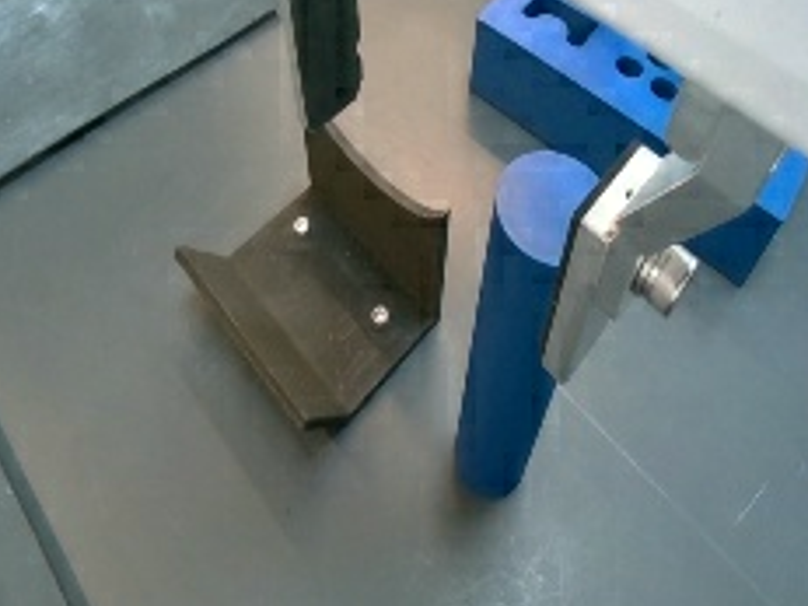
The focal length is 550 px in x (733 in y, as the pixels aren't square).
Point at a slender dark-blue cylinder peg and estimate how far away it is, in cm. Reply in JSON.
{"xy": [501, 338], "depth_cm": 20.9}
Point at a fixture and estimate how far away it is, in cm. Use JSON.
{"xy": [323, 292], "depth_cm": 34.5}
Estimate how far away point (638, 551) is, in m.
0.285
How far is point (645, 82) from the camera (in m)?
0.375
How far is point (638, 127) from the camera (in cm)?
35.8
